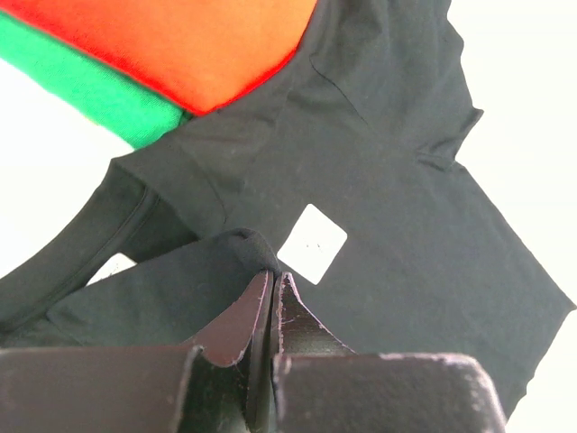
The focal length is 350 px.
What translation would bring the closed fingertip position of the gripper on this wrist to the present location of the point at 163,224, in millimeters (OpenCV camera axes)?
(-71, -22, 63)

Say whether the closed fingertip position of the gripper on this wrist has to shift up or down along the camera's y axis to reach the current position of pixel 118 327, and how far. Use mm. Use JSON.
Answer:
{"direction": "down", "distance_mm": 40}

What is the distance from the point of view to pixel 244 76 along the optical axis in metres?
0.18

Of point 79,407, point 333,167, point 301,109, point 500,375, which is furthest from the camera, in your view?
point 500,375

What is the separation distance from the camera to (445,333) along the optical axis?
1.279ft

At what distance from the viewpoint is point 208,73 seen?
0.17 m

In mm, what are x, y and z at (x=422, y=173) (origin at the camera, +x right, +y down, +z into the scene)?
(119, -43, 327)

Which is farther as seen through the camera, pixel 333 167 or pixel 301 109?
pixel 333 167

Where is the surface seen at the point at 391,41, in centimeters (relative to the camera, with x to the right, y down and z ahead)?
(7.9, -14.5, 28.3)

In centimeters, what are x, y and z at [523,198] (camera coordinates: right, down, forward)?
(27.3, -2.6, 41.5)

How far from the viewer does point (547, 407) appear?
557mm

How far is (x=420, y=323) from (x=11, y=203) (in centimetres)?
35.6

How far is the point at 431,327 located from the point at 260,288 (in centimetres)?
31.7

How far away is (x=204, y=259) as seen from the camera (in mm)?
208

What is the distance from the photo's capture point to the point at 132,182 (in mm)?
190

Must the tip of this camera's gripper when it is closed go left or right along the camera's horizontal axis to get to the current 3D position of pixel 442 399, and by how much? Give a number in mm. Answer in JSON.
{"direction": "right", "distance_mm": 21}

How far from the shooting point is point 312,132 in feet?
0.87

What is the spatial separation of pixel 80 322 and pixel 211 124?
0.14 m

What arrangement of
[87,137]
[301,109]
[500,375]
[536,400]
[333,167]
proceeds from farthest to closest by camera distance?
1. [536,400]
2. [500,375]
3. [333,167]
4. [301,109]
5. [87,137]

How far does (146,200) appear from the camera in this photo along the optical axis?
199mm

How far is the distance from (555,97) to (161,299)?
43.1 centimetres

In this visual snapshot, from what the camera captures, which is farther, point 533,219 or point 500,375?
point 500,375

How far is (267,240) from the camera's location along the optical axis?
0.26 m

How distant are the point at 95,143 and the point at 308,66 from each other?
15.2cm

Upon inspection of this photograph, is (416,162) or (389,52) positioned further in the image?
(416,162)

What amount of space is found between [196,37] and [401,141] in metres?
0.20

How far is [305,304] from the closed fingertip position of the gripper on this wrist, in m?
0.15
